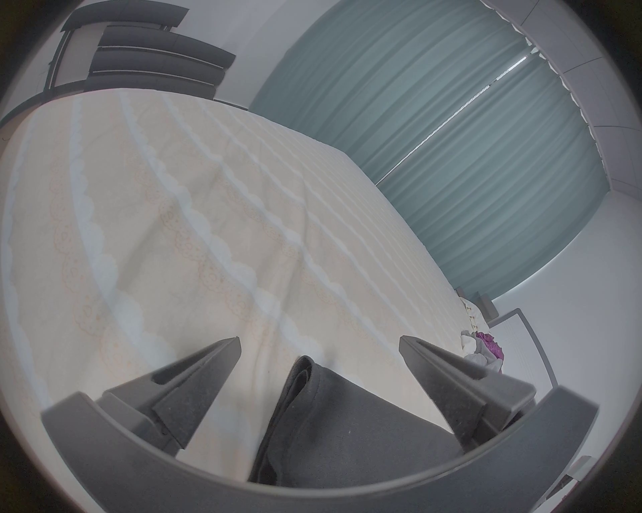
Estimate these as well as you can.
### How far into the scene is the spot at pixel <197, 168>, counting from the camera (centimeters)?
14.3

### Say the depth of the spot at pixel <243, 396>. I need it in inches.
3.1

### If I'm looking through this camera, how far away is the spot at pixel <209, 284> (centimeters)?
10.2

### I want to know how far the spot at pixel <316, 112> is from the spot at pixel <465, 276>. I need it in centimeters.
212.8

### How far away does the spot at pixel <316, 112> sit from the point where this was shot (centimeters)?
131.4

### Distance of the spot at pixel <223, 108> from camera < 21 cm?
no

